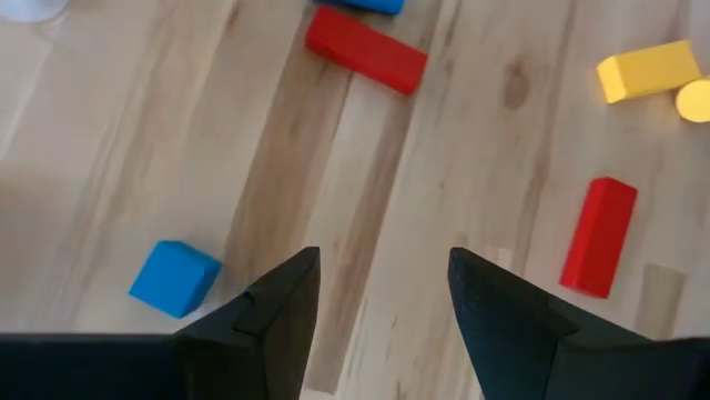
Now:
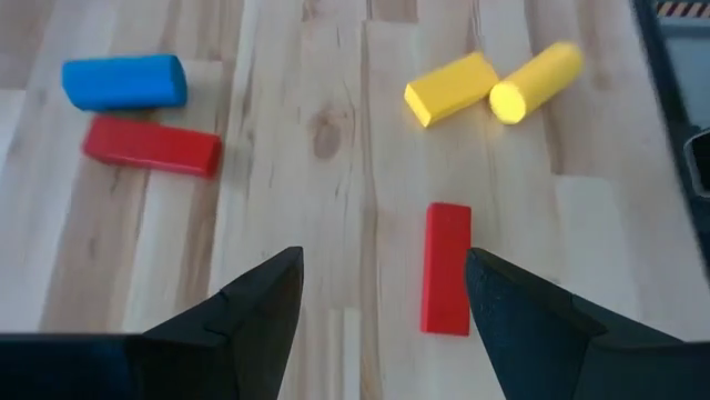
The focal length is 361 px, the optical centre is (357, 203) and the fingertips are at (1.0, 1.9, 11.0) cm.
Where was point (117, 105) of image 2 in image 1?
out of view
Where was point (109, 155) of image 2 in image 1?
[329, 47]
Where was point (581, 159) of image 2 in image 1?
out of view
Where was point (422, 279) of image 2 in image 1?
[571, 241]
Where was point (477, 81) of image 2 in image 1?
[678, 71]
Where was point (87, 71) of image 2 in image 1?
out of view
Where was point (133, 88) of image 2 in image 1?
out of view
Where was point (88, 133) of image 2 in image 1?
[311, 20]
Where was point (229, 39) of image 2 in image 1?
out of view
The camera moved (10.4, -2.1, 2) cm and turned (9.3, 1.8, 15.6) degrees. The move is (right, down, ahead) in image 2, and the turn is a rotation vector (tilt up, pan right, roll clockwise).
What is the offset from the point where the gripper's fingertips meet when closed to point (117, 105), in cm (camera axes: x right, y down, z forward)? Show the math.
Match in image 1: out of view, so can't triangulate
Depth by eye ≈ 22.4 cm
Right of the camera ≈ -15.1 cm
Down from the camera ≈ -6.2 cm
Offset = (right, down, depth) − fingertips = (-15.1, -6.2, 22.4) − (1.0, 1.9, 11.0) = (-16.1, -8.1, 11.4) cm
If I closed now, would that point be between the fingertips? no
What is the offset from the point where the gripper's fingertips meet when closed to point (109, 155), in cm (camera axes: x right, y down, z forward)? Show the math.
Match in image 1: (329, 47)
Lens distortion: small
Without the rotation = (329, 47) rotated by (-9.3, -1.8, -15.6) degrees = (288, 125)
Parallax in x = 288 − 109 = 179 px
Pixels from centre = 288 − 357 = -69 px
Depth = (focal length × move right − pixels from centre × move ahead) ÷ parallax = (361 × 10.4 − (-69) × 2) ÷ 179 = (3754.4 − (-138)) ÷ 179 = 3892.4 ÷ 179 = 21.7 cm
Right of the camera ≈ -15.1 cm
Down from the camera ≈ -2.9 cm
Offset = (right, down, depth) − fingertips = (-15.1, -2.9, 21.7) − (1.0, 1.9, 11.0) = (-16.1, -4.8, 10.7) cm
If I closed now, would that point be between the fingertips? no
